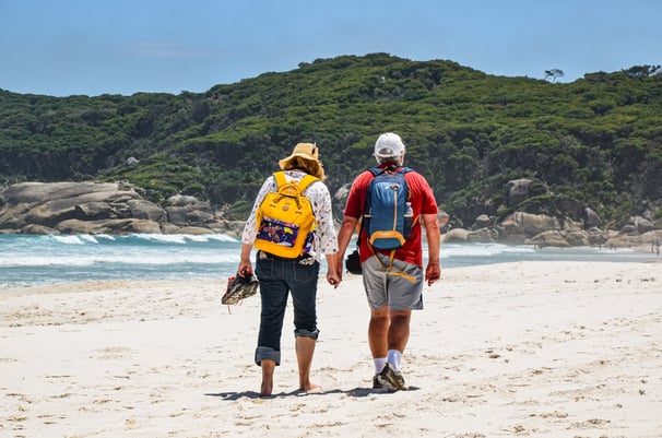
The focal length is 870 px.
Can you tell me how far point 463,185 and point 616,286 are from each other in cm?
6571

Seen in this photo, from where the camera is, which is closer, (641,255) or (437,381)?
(437,381)

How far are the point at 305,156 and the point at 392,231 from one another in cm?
71

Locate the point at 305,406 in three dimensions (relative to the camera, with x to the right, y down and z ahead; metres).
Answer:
(-0.14, 1.05, 4.86)

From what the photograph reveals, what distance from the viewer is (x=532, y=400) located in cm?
470

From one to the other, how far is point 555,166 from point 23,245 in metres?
49.6

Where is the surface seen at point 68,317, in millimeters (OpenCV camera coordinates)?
(-3485, 1304, 11555)

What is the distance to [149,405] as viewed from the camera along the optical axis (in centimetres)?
502

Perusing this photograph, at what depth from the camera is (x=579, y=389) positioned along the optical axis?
4.98 m

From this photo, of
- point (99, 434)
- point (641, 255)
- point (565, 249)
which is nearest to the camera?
point (99, 434)

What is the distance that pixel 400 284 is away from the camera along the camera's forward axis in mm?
5375

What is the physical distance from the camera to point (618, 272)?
1705 cm

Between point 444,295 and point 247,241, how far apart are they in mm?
7928

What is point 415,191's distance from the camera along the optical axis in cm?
538

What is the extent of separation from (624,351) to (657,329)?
148 centimetres

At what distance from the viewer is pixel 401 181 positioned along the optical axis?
211 inches

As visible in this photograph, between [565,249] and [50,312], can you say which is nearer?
[50,312]

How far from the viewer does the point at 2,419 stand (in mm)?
4645

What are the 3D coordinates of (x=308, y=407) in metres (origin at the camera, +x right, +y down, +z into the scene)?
(-0.12, 1.05, 4.82)

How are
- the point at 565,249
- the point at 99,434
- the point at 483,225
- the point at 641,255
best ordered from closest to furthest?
the point at 99,434
the point at 641,255
the point at 565,249
the point at 483,225

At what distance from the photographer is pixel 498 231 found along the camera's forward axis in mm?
66250

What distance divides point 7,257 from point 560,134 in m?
60.8

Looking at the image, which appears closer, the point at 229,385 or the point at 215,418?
the point at 215,418
